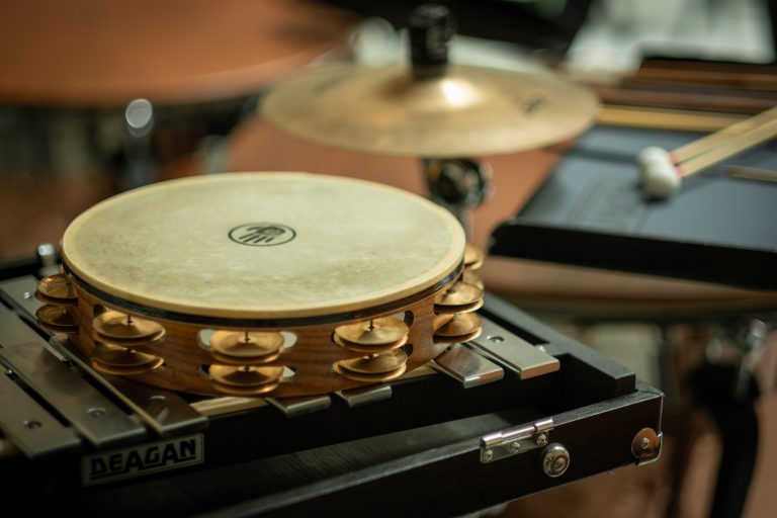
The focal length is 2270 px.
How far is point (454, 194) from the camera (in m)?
1.69
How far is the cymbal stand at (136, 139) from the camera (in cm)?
204.5
